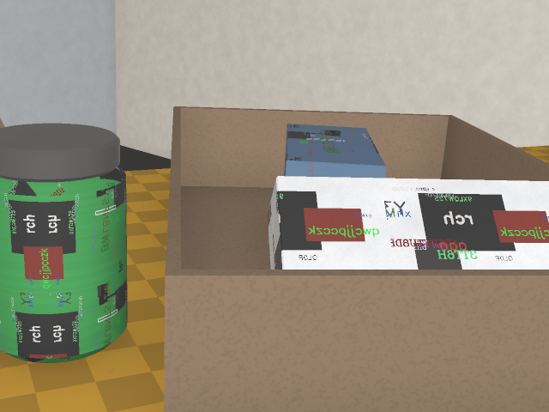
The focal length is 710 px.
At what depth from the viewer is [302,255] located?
1.132 feet

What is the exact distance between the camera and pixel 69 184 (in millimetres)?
324

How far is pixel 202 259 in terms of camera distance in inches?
18.95

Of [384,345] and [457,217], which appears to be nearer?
[384,345]

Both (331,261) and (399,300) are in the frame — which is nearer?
(399,300)

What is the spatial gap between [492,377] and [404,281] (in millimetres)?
63

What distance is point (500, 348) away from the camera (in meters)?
0.30

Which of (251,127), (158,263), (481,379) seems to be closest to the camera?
(481,379)

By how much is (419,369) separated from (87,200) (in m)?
0.17

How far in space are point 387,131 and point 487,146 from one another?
108mm

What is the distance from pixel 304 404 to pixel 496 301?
0.09 m

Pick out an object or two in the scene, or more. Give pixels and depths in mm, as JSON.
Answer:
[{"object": "jar", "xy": [61, 241], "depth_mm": 326}]

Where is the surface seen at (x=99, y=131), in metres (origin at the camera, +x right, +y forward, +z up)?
(-0.088, 0.359, 0.038)

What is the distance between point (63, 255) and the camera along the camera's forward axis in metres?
0.33

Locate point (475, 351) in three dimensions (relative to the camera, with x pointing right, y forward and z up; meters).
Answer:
(0.085, 0.301, -0.062)

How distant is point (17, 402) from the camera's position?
0.32 meters

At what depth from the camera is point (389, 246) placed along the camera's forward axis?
354mm

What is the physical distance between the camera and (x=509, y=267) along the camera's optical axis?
356mm
